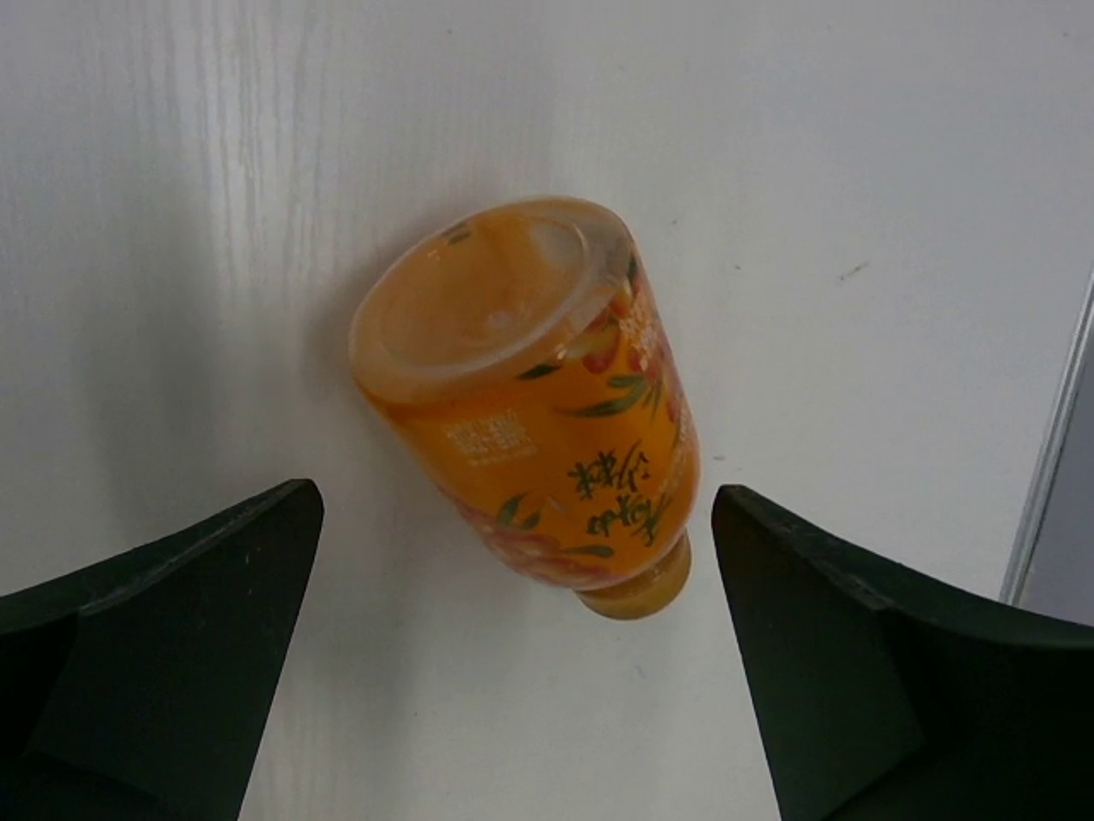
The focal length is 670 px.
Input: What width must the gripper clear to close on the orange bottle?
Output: 2.2 inches
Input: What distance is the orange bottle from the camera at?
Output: 4.6 inches
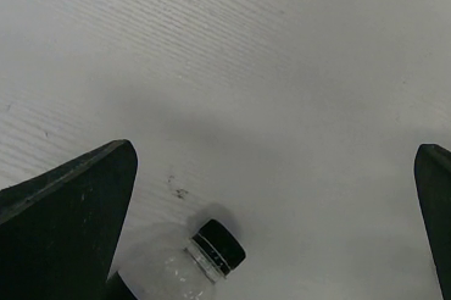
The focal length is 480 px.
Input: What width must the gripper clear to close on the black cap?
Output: 0.7 inches
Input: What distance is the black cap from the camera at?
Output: 11.0 inches
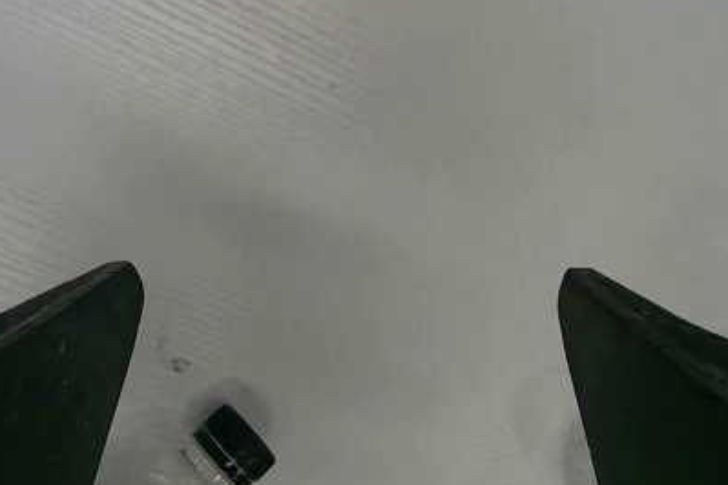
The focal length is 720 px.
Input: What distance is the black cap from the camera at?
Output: 10.9 inches
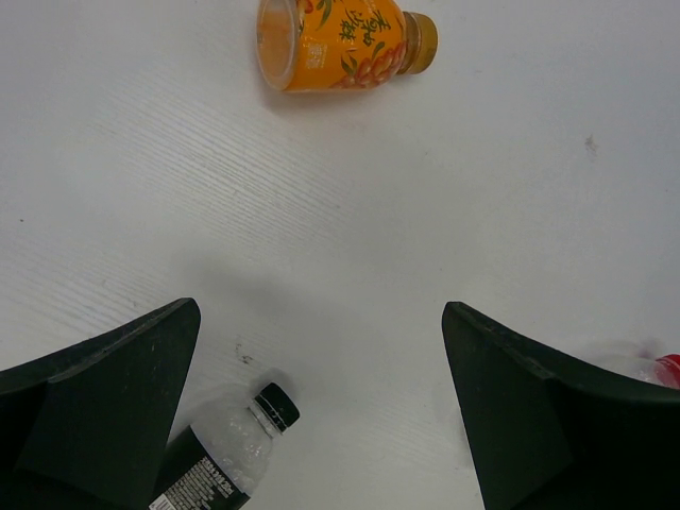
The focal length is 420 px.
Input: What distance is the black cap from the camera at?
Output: 11.2 inches
